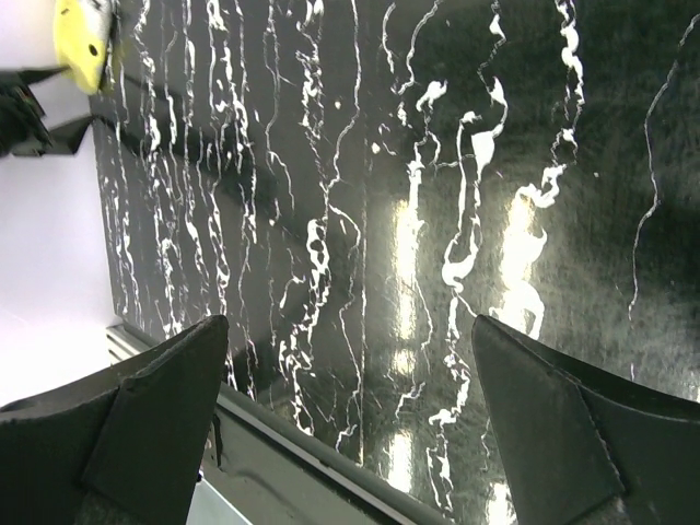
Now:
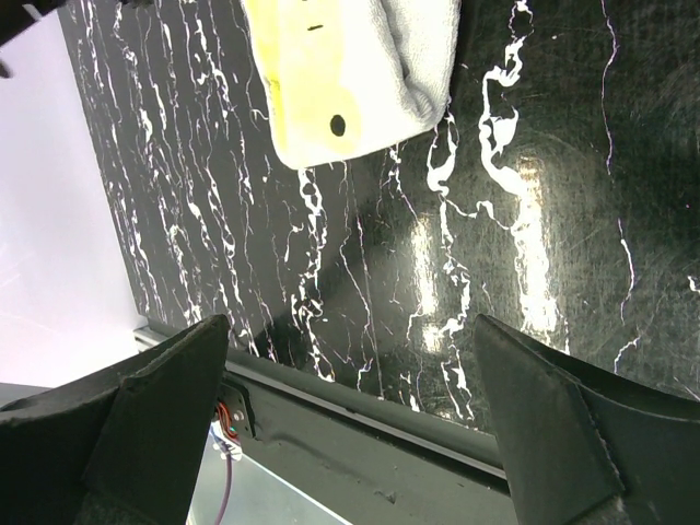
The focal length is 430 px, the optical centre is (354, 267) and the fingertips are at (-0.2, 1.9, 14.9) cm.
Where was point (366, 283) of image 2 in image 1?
[362, 352]
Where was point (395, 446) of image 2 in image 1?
[365, 514]
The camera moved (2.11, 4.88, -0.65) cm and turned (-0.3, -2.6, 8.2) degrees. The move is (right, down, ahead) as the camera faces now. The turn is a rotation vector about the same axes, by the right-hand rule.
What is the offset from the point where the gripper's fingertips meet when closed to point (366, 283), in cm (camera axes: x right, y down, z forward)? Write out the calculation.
Match in image 1: (362, 352)
Lens distortion: small
Without the rotation = (362, 352) rotated by (0.3, 2.6, -8.2) degrees = (393, 346)
Parallax in y = 346 - 283 = 63 px
Pixels from centre = 346 - 267 = 79 px
Depth = (focal length · move down - pixels from centre · move ahead) / parallax = (430 · 4.88 - 79 · (-0.65)) / 63 = (2098.4 - (-51.35)) / 63 = 2149.75 / 63 = 34.1 cm
Right of the camera = (x - centre x) · depth / focal length = (366 - 354) · 34.1 / 430 = 1.0 cm
Down from the camera = (y - centre y) · depth / focal length = (283 - 267) · 34.1 / 430 = 1.3 cm
From the fingertips = (right, down, depth) - fingertips = (1.0, 1.3, 34.1) - (-0.2, 1.9, 14.9) = (1.2, -0.6, 19.2) cm
Between the fingers? no
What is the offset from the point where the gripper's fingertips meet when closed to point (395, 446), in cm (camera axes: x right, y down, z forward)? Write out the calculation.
Match in image 1: (365, 514)
Lens distortion: small
Without the rotation = (365, 514) rotated by (0.3, 2.6, -8.2) degrees = (419, 507)
Parallax in y = 507 - 446 = 61 px
Pixels from centre = 507 - 267 = 240 px
Depth = (focal length · move down - pixels from centre · move ahead) / parallax = (430 · 4.88 - 240 · (-0.65)) / 61 = (2098.4 - (-156)) / 61 = 2254.4 / 61 = 37.0 cm
Right of the camera ≈ 3.6 cm
Down from the camera ≈ 15.6 cm
From the fingertips = (right, down, depth) - fingertips = (3.6, 15.6, 37.0) - (-0.2, 1.9, 14.9) = (3.8, 13.7, 22.1) cm
Between the fingers? no
